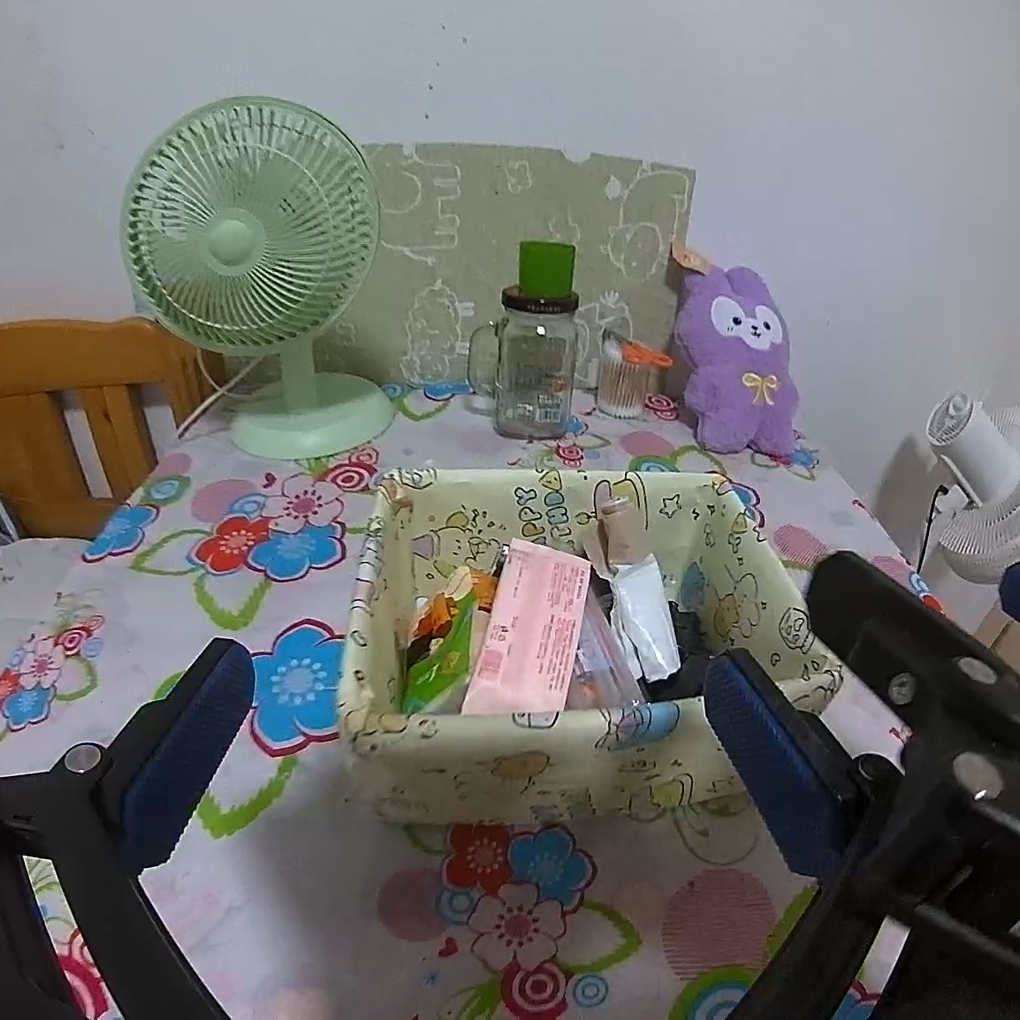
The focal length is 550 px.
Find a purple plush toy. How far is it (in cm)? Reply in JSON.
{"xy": [733, 339], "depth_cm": 50.2}
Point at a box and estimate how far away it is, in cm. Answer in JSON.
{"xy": [639, 762], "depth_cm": 17.9}
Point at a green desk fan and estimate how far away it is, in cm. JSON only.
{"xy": [251, 219], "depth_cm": 32.9}
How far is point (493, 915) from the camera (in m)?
0.178
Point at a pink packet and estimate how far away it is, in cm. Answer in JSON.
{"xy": [521, 671], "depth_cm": 20.7}
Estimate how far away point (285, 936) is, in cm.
16.1
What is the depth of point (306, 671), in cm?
28.9
